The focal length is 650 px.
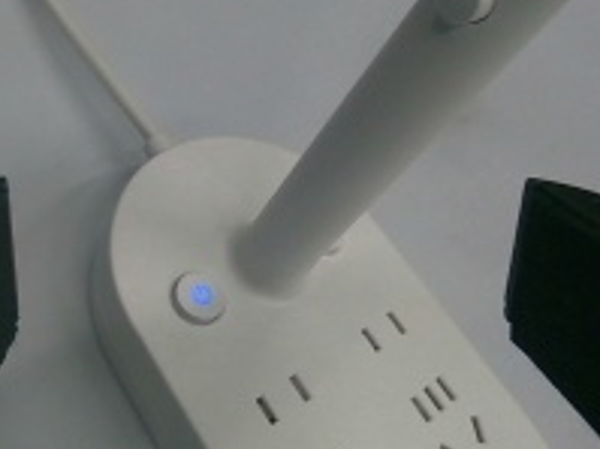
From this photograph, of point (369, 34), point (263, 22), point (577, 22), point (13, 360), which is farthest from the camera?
point (577, 22)

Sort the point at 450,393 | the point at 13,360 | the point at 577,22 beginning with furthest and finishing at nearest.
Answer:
the point at 577,22
the point at 450,393
the point at 13,360

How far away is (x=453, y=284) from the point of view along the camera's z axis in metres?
0.28

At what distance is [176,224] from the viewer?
19.8 centimetres

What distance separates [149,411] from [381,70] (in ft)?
0.37

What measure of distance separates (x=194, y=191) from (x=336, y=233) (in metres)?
0.05

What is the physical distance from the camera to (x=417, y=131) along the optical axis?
0.473ft

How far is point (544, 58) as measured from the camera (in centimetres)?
41.8

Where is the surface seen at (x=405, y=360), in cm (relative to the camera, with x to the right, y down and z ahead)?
(3.1, 4.1, 21.1)

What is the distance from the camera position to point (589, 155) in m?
0.38

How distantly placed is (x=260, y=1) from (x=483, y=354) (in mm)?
194

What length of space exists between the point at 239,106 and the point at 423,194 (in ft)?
0.30

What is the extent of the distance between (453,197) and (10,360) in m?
0.21

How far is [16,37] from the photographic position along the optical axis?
9.59 inches

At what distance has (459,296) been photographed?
0.917ft

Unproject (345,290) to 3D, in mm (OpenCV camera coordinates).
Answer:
(13, 21, 214)

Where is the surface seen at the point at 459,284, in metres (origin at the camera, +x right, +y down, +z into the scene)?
(0.064, 0.024, 0.284)

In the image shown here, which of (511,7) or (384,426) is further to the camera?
(384,426)

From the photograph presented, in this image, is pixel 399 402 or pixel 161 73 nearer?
pixel 399 402

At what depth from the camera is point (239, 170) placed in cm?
22.1

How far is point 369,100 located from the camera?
14.4 centimetres

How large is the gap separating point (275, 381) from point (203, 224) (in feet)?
0.17

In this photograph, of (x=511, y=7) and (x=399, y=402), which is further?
(x=399, y=402)
